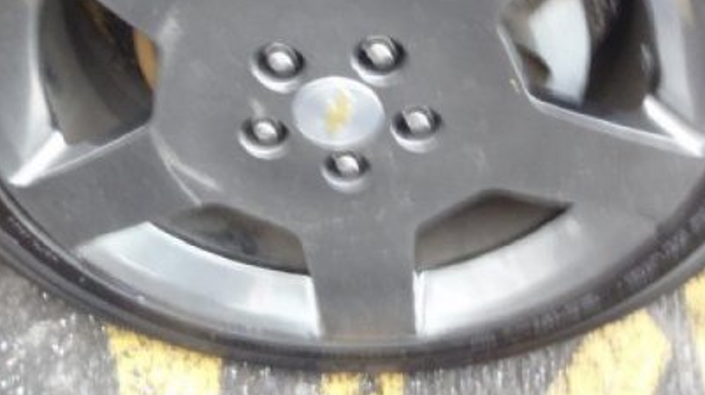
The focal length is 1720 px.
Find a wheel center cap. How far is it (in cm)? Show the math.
Pixel: (338, 111)
Edge pixels: (292, 107), (384, 116)
Size in the image = √((384 - 292)² + (116 - 107)²) = 92 px
True size ≈ 6.2 cm
Depth = focal length × true size / size in the image = 1720 × 6.2 / 92 = 115.9 cm
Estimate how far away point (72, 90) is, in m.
1.257
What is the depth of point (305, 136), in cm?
118.7
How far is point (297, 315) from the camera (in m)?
1.288
